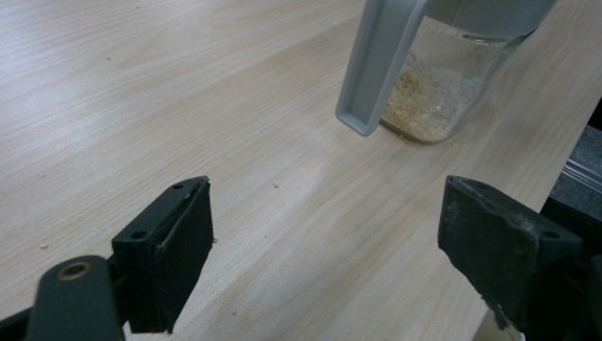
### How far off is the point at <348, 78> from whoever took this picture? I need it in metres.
roughly 0.139m

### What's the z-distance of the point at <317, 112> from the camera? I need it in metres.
roughly 0.191m

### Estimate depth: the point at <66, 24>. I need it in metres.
roughly 0.223m

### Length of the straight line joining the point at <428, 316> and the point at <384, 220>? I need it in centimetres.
roughly 4.4cm

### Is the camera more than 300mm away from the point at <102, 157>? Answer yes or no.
no

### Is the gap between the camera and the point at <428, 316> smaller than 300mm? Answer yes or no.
yes

